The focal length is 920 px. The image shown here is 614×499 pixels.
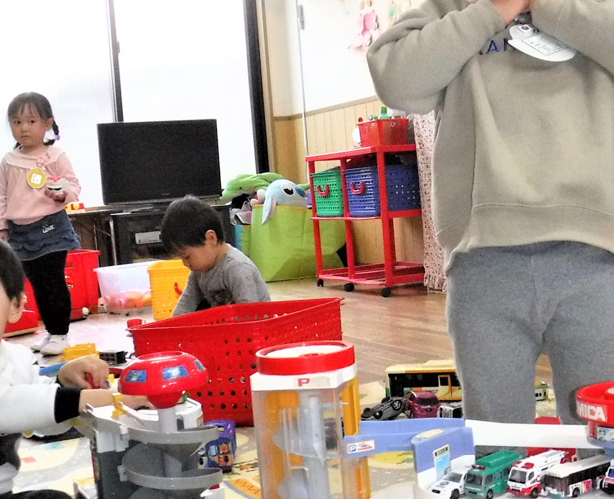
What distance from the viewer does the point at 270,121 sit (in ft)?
20.9

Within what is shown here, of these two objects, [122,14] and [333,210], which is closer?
[333,210]

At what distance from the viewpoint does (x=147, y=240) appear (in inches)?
218

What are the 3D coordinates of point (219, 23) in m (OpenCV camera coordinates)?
(-0.60, -1.56, 6.28)

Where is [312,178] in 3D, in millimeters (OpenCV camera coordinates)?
(29, -390, 4990)

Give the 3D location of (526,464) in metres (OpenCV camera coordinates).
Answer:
(0.21, 0.20, 0.86)

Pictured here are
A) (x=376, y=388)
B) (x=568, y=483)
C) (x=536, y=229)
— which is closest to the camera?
(x=568, y=483)

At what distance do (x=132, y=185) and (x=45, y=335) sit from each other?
1.85m

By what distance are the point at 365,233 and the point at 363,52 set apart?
1.07m

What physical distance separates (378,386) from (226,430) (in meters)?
0.61

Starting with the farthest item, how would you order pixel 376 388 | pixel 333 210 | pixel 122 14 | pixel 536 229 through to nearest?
pixel 122 14, pixel 333 210, pixel 376 388, pixel 536 229

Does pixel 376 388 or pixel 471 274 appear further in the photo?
pixel 376 388

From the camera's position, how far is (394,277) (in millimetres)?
4609

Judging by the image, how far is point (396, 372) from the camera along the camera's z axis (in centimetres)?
202

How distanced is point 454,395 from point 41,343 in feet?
7.18

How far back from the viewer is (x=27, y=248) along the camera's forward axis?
344 centimetres

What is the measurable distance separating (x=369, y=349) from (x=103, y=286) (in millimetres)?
2145

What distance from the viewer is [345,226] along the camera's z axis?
5093 mm

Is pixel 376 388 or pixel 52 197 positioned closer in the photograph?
pixel 376 388

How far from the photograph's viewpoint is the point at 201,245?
7.88ft

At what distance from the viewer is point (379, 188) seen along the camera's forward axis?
440cm

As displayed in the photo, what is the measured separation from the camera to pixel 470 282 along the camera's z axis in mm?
1125

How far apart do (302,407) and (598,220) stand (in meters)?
0.44
